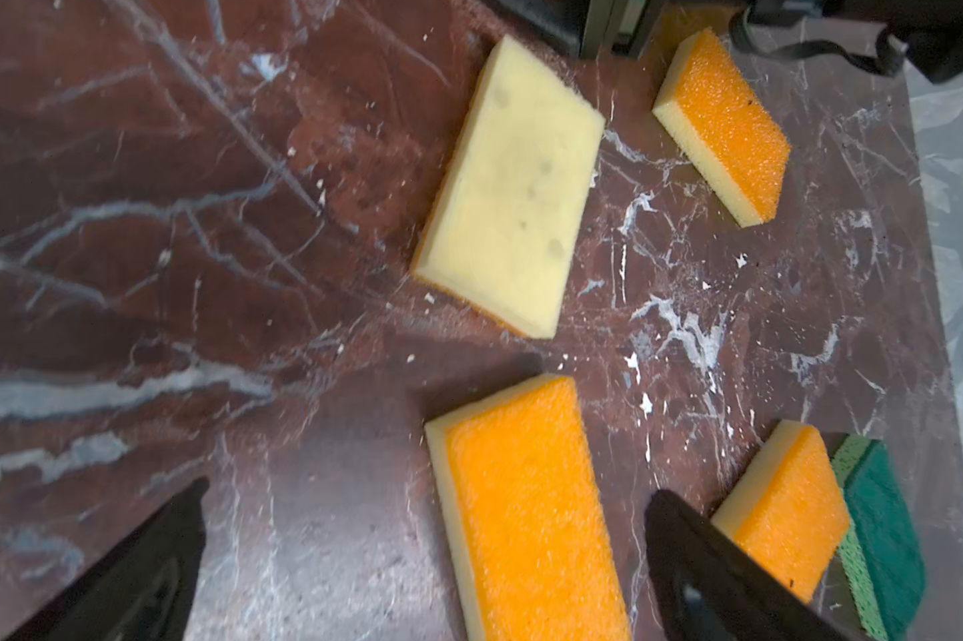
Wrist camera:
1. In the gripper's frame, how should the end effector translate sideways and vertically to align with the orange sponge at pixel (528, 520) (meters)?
0.044m to the right, 0.084m down
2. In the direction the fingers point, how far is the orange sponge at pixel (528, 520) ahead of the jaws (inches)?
2.3in
